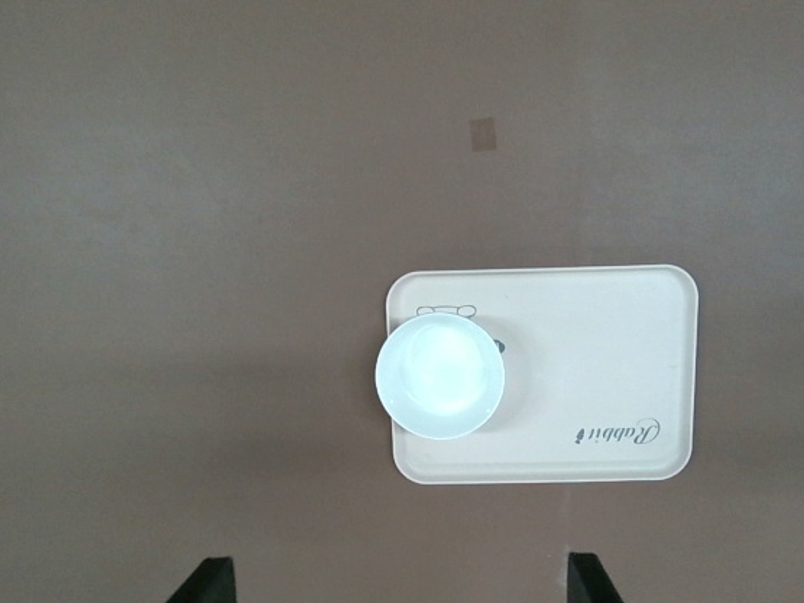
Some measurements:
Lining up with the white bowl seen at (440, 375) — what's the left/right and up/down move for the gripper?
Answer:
Move 1.0 cm to the right and 0.6 cm up to align with the white bowl.
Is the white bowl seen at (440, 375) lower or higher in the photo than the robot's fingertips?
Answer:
The white bowl seen at (440, 375) is higher in the photo.
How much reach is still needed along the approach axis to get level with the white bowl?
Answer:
39.2 cm.
